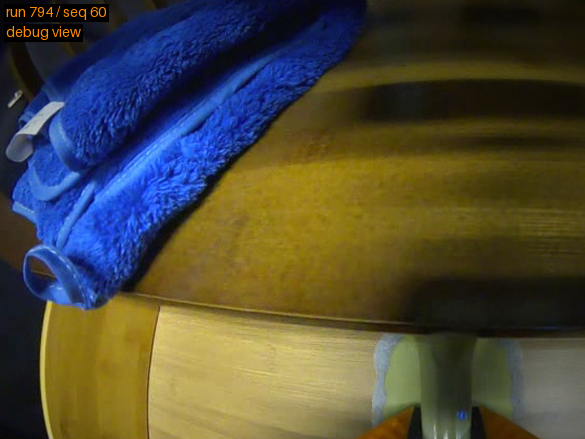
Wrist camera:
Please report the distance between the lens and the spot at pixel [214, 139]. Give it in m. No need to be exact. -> 0.12 metres
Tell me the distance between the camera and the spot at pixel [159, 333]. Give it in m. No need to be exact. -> 0.25 metres
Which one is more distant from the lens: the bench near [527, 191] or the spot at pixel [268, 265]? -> The spot at pixel [268, 265]
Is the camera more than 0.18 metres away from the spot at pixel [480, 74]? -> No
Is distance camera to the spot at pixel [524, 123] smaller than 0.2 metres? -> Yes
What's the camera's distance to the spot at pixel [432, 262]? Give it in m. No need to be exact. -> 0.07 metres
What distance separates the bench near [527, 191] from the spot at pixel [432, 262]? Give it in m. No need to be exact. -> 0.03 metres
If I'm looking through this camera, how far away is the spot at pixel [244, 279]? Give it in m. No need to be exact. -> 0.10 metres
